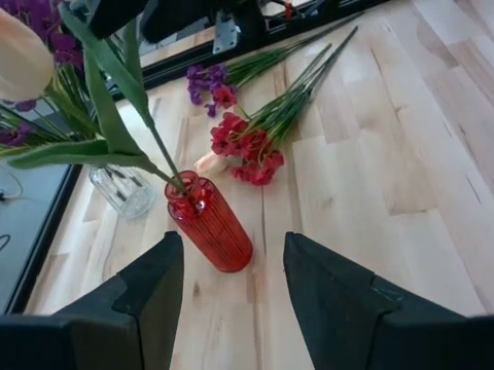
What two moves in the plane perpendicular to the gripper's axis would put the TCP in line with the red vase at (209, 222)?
Left: 0.6 cm, then down: 8.2 cm

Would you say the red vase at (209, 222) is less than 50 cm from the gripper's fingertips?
Yes

